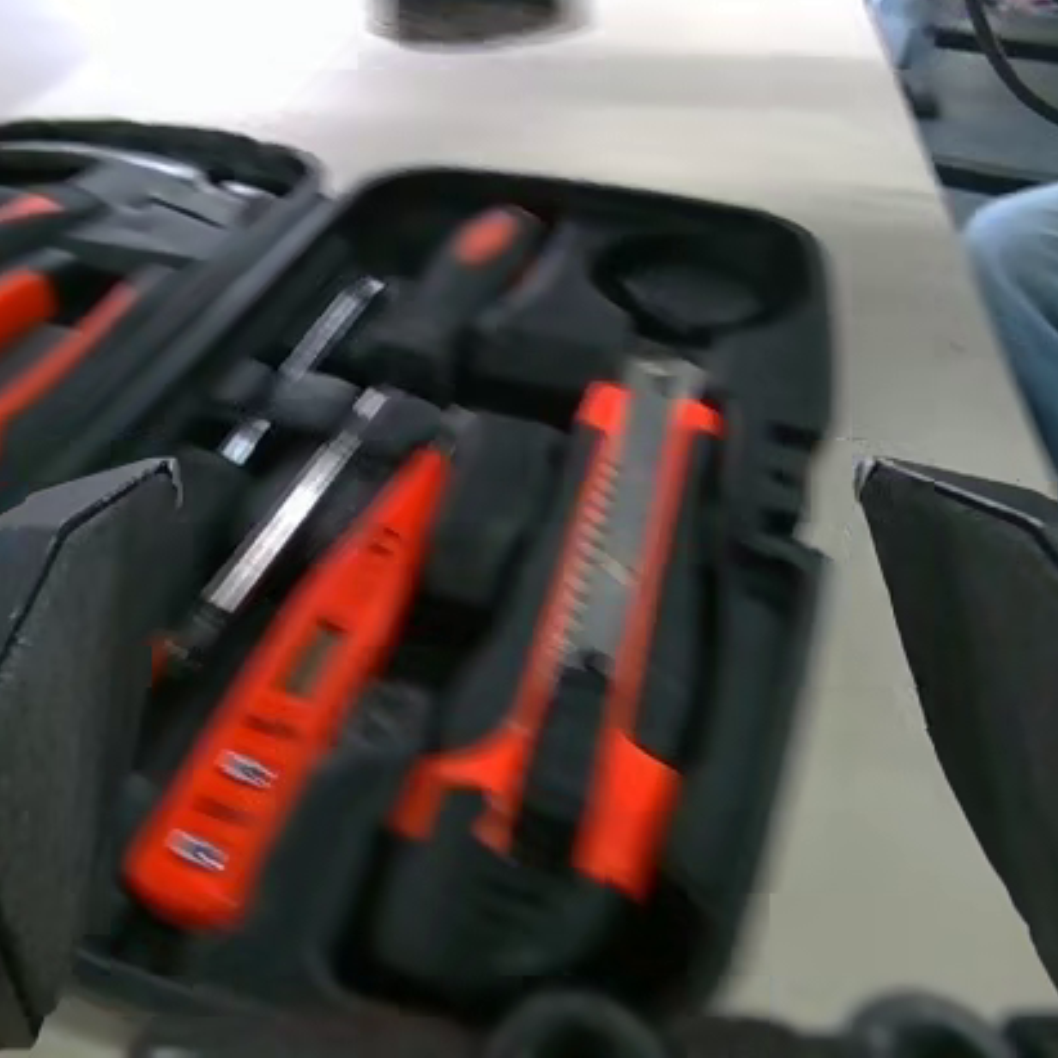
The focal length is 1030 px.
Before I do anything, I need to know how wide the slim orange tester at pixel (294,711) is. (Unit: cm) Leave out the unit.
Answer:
1.9
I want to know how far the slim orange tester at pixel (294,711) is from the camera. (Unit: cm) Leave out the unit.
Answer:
16.3
